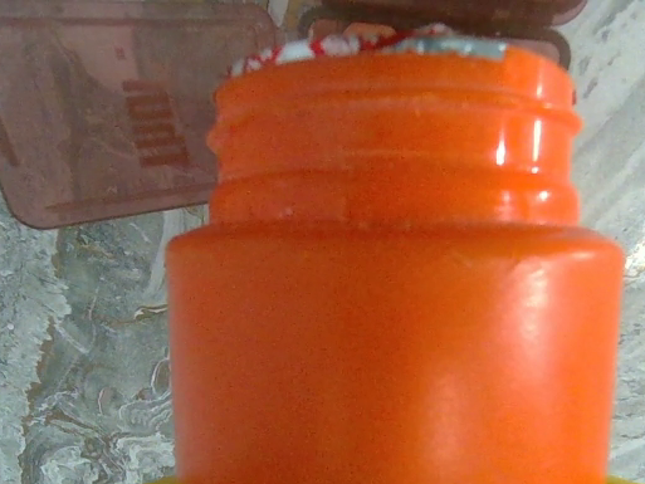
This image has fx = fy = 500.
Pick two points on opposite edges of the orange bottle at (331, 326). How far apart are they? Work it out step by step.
True size ~ 5.5 cm
Opposite edges: (171, 326), (617, 326)
Size in the image = 617 - 171 = 446 px
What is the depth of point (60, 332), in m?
0.148
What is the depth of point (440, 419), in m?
0.050
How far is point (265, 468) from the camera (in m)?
0.054
